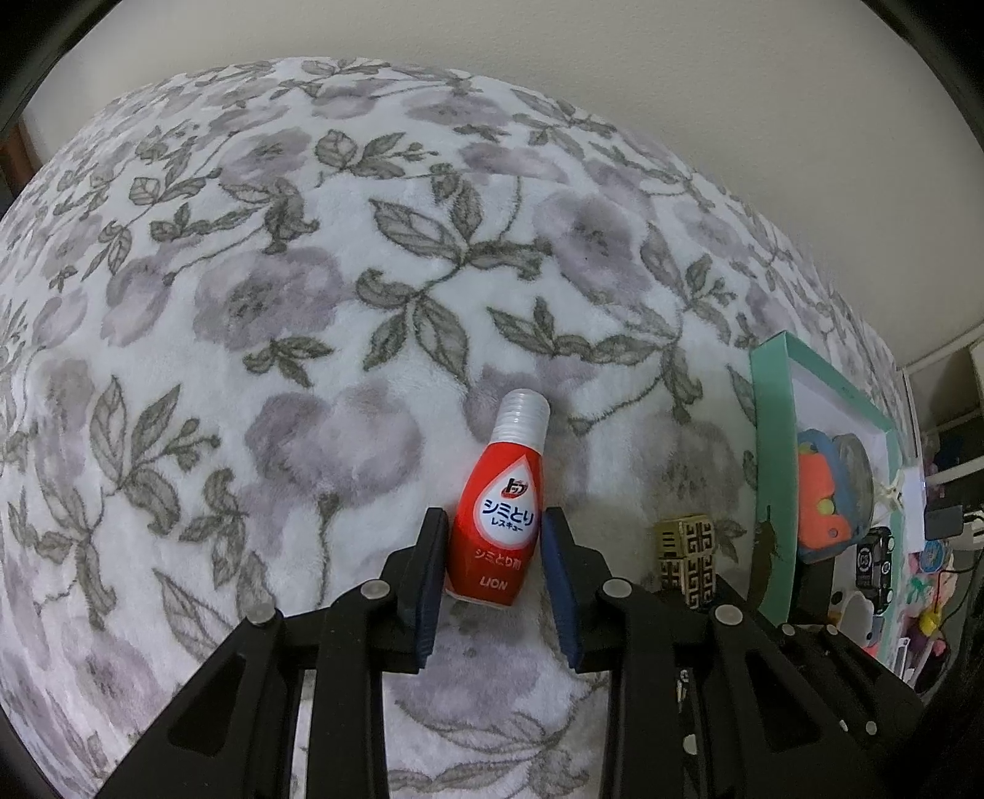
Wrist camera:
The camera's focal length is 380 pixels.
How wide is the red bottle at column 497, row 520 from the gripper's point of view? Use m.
0.025 meters.
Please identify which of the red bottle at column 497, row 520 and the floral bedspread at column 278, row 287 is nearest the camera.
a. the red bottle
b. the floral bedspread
a.
